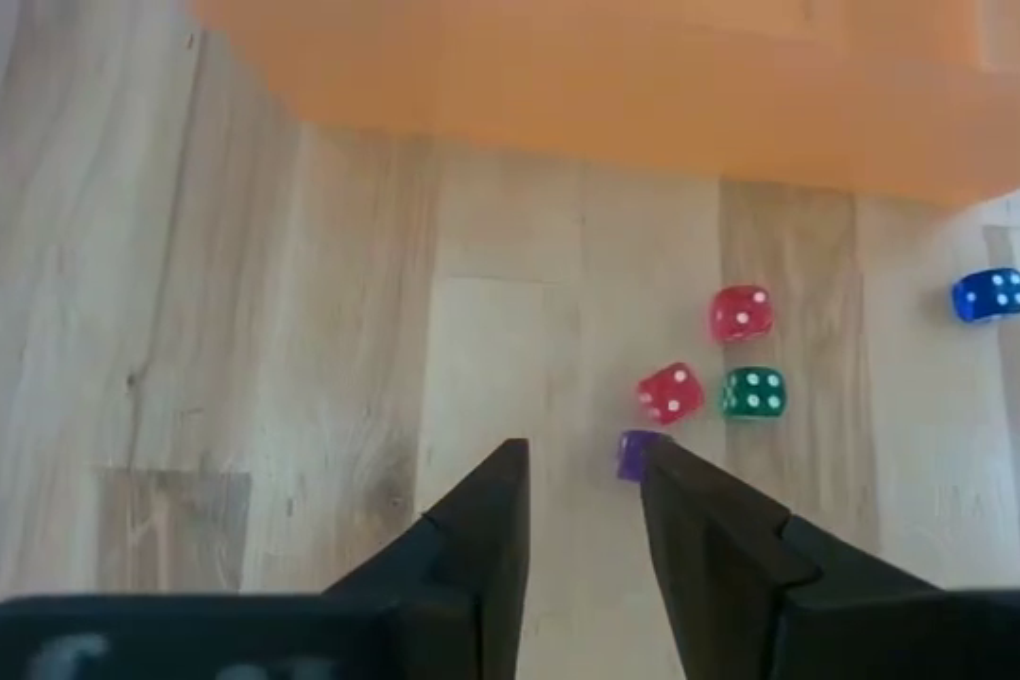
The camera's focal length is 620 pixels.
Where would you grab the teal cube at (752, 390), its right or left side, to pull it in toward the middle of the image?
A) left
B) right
A)
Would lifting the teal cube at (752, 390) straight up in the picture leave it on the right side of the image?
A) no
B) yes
B)
